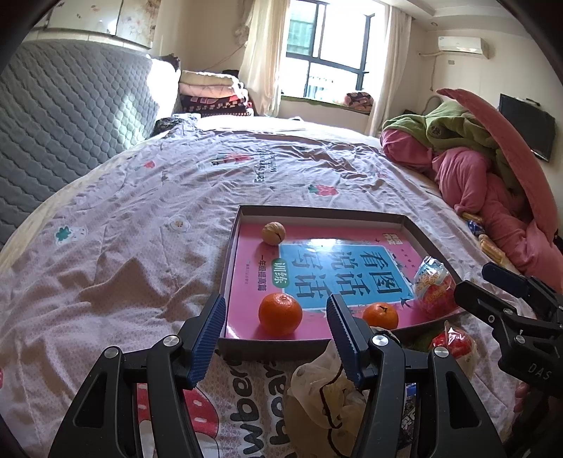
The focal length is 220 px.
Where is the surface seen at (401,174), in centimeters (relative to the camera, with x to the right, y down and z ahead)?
(41.1, -22.4, 61.7)

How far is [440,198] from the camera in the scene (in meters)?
0.608

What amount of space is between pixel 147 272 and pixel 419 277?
31.4 centimetres

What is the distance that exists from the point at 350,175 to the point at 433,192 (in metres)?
0.356

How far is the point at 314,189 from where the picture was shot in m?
0.466

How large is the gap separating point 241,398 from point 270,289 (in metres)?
0.123

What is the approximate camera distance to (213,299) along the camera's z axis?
0.106 meters

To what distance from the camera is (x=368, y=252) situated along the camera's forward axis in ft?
0.988

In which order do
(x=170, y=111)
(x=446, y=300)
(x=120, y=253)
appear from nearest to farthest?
(x=446, y=300)
(x=120, y=253)
(x=170, y=111)

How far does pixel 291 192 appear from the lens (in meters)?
0.442

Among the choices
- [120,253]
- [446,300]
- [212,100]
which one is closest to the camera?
[446,300]

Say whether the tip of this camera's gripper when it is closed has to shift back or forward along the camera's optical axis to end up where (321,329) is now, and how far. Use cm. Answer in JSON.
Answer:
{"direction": "forward", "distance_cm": 6.5}

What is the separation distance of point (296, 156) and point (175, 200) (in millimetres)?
423

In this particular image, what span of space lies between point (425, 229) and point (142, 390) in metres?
0.505

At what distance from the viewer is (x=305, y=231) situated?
33.0cm

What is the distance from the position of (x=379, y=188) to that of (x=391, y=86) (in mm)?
2765

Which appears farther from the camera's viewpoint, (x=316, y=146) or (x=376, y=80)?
(x=376, y=80)

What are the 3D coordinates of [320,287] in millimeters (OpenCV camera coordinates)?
(49, 52, 241)

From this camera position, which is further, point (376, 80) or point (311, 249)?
point (376, 80)

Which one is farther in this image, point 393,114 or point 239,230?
point 393,114

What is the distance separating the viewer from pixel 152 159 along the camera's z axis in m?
0.516

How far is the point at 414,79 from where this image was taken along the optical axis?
2.066 metres

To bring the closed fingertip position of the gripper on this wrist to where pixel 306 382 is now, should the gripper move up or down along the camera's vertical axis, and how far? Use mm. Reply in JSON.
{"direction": "down", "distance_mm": 53}

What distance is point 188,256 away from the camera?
260mm

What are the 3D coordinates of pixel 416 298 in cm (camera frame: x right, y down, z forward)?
(15.9, 6.5, 20.8)

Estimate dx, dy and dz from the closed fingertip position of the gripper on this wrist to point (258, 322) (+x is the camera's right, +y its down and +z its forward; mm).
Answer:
(-19, 42, 68)

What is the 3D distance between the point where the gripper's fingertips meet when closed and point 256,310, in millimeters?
89
